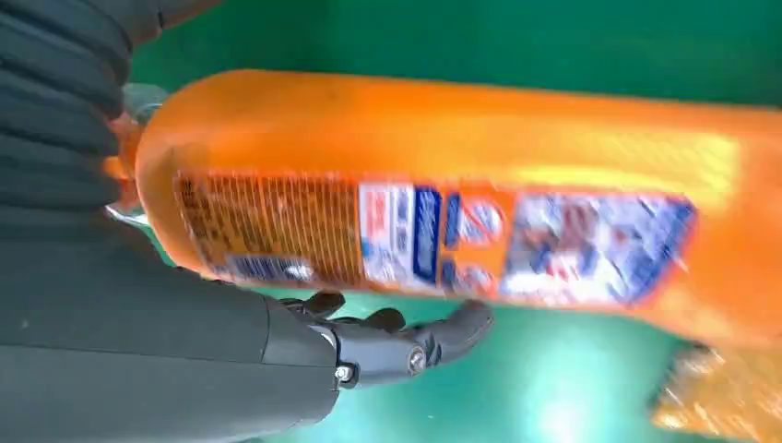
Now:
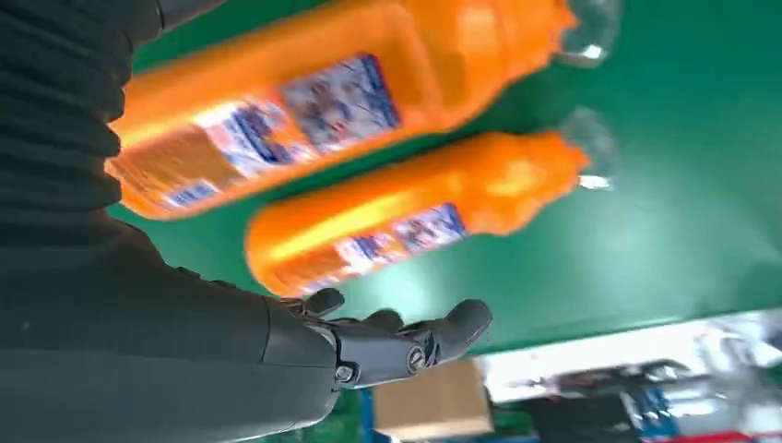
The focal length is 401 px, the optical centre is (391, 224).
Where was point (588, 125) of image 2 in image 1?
[149, 112]
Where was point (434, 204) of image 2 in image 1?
out of view
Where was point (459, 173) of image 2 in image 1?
out of view
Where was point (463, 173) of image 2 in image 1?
out of view
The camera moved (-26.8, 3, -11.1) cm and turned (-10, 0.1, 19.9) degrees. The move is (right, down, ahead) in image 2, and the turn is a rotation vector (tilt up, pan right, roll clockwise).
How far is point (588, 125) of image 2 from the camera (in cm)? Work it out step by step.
Match in image 1: (149, 112)
Lens distortion: small
With the camera's turn undone = (149, 112) rotated by (10, -0.1, -19.9) degrees = (100, 130)
Shift in x = 100 - 588 = -488 px
Pixels from centre = 100 - 391 = -291 px
Depth = (focal length · move right - pixels from centre · move ahead) / shift = (401 · (-26.8) - (-291) · (-11.1)) / (-488) = (-10746.8 - 3230.1) / (-488) = -13976.9 / (-488) = 28.6 cm
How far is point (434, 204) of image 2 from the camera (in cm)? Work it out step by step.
Match in image 1: out of view, so can't triangulate
Depth ≈ 29.1 cm
